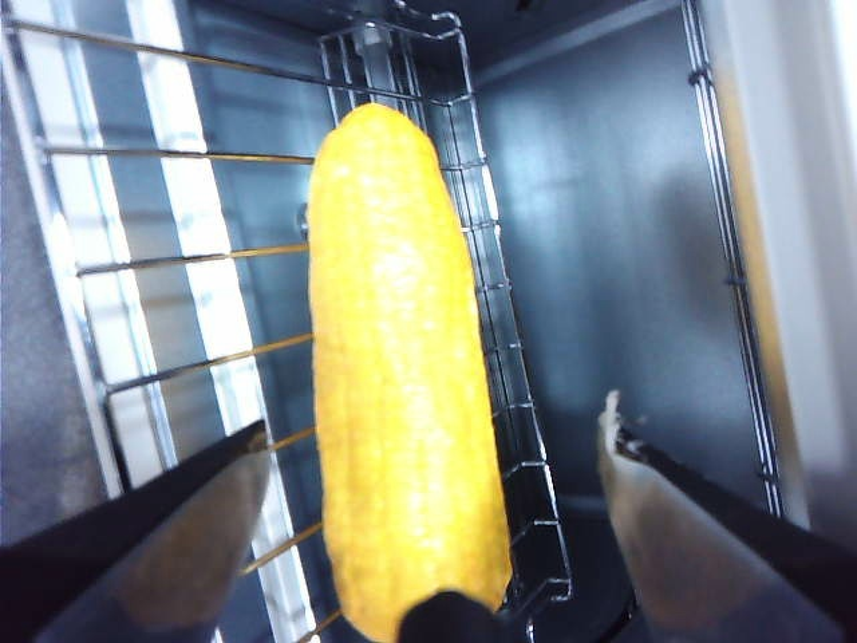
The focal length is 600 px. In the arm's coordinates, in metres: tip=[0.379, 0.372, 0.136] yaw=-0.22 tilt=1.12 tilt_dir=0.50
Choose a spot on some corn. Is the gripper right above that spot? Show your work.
Corn: pixel (402, 403)
Going straight down, the gripper lands at: (438, 436)
Error right in the picture ≈ -0.018 m
Error up in the picture ≈ 0.005 m
Picture right, in the arm's axes = (cos(yaw), sin(yaw)) = (cos(-0.22), sin(-0.22)) = (0.976, -0.218)
Picture up, in the arm's axes = (-sin(yaw), cos(yaw)) = (0.218, 0.976)
Move = error right · picture right + error up · picture up = -0.018 · (0.976, -0.218) + 0.005 · (0.218, 0.976) = (-0.016, 0.009) m
New position = tip + move = (0.379, 0.372) + (-0.016, 0.009) = (0.363, 0.381) m
Distance to move = √((-0.016)² + 0.009²) = 0.018 m
Lined up (within 0.02 m)? 0.018 < 0.02, so yes
